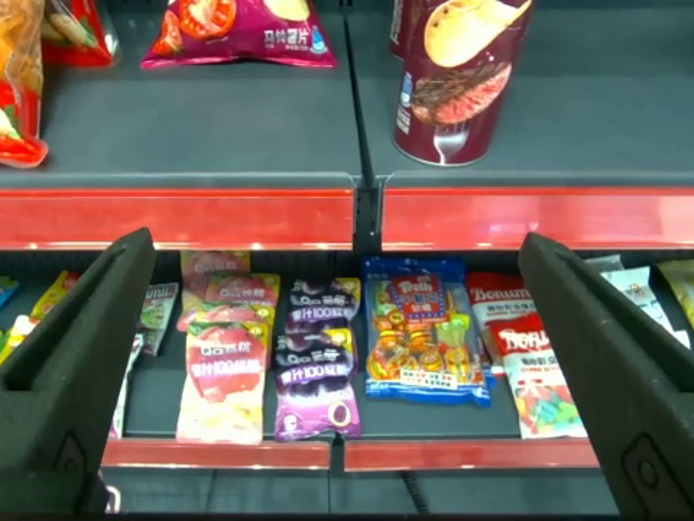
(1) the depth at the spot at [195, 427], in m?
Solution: 0.595 metres
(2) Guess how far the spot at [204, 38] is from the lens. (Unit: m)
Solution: 0.385 metres
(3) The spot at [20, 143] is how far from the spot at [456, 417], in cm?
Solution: 56.6 centimetres
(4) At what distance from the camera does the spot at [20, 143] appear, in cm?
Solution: 29.0 centimetres
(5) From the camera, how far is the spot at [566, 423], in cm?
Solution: 62.7 centimetres
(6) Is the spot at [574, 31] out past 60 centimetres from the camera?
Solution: no
